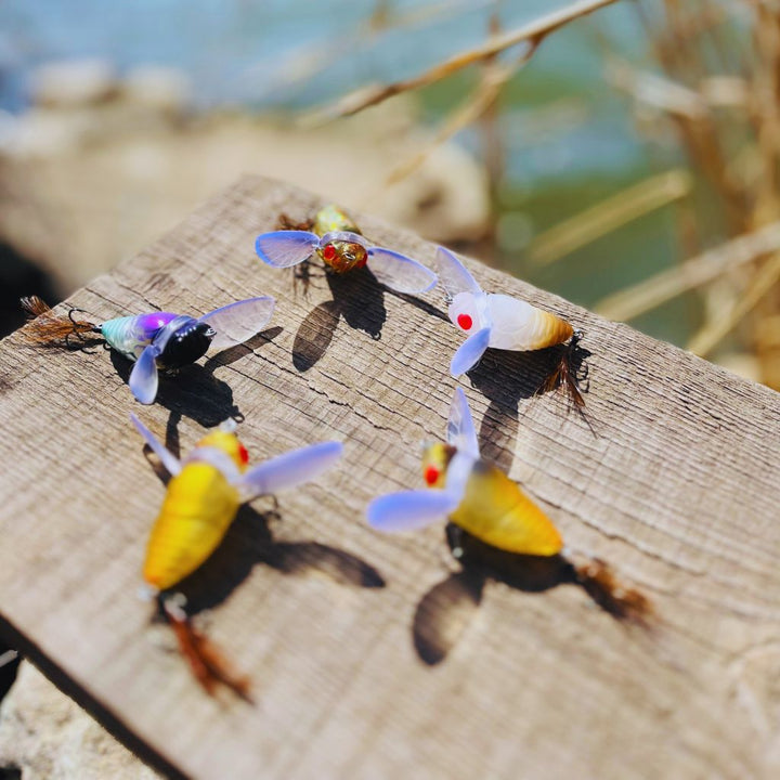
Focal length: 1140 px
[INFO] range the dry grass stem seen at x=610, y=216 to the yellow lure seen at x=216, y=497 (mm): 284
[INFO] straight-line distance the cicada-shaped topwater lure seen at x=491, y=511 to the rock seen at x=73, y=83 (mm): 1018
